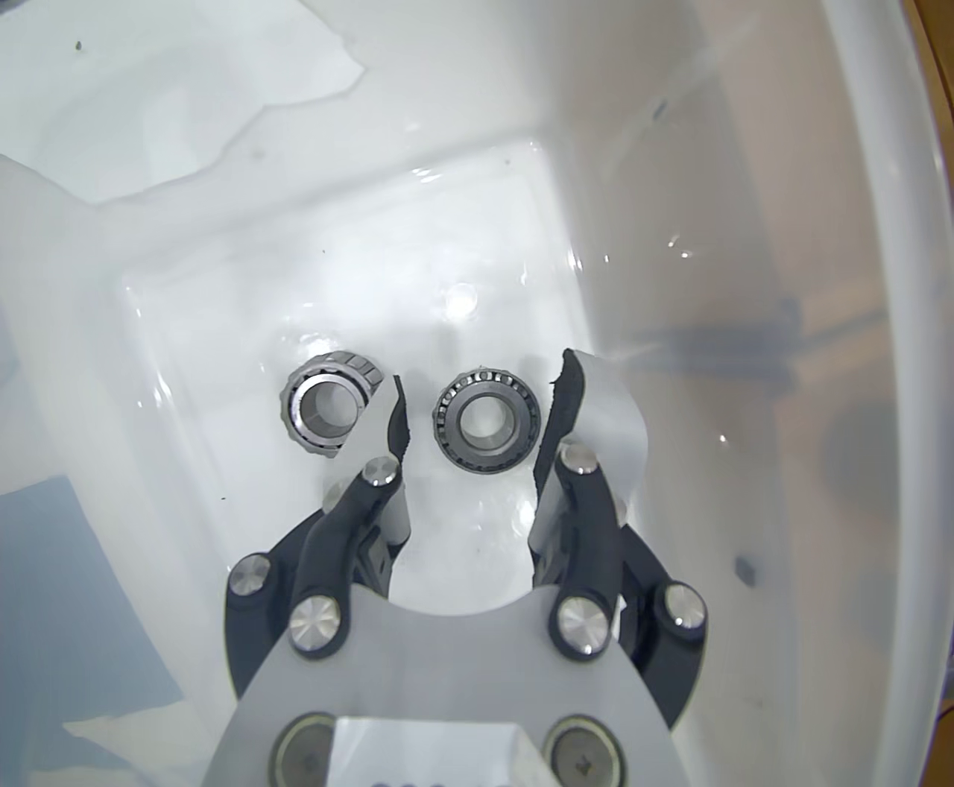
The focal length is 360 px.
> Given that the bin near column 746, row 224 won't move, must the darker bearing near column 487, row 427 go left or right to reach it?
Right.
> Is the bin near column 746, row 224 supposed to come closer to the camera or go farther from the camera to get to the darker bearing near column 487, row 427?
Farther.
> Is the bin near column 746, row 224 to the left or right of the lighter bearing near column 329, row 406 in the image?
Right.
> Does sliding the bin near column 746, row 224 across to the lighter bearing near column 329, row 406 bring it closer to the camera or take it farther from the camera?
Farther.
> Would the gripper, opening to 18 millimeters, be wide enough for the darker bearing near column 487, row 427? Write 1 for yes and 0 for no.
0
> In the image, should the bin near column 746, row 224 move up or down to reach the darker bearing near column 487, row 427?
Down.
